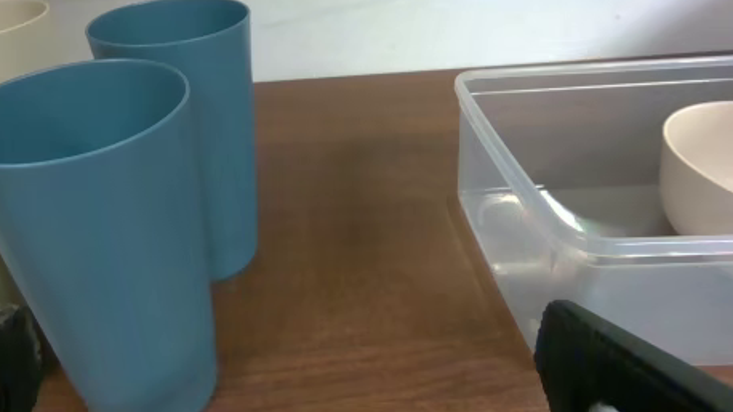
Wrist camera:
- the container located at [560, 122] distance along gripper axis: 278 millimetres.
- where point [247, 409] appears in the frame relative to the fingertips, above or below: Below.
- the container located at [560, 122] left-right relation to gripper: Right.
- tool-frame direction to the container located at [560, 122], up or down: Down.
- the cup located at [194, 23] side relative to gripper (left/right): Left.
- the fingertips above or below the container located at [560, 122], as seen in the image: Below.
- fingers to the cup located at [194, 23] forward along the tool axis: 267 millimetres.
